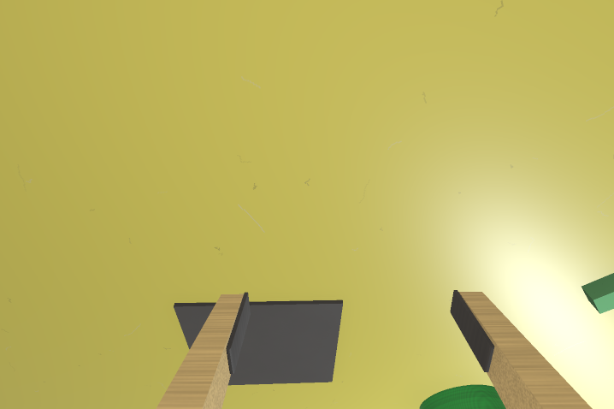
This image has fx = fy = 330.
**depth of the tile at pixel (278,340)**
Close to 9.0 inches.

**left or right to line up w/ the block at pixel (612,291)?**
Easy: right.

**I need to point straight at the tile at pixel (278,340). How much left/right, how much up/down?**
About 1.4 inches to the left and 4.0 inches down.

**Do the fingers need to come up or go down in the wrist cam's view to aim at the spot at (36,71)?**
Up in the wrist-cam view.

